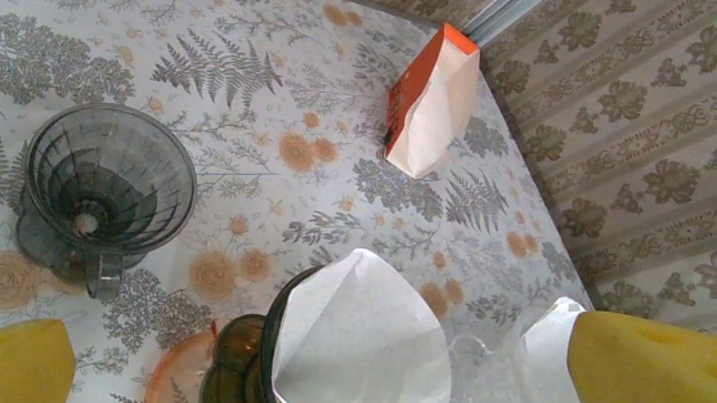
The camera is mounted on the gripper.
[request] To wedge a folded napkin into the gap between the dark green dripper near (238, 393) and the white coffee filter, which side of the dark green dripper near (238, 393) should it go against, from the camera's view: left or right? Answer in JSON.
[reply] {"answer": "right"}
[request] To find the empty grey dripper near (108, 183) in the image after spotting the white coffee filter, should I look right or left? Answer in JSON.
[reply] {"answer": "left"}
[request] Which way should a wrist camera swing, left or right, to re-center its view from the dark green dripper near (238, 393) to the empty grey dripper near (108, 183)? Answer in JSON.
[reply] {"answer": "left"}
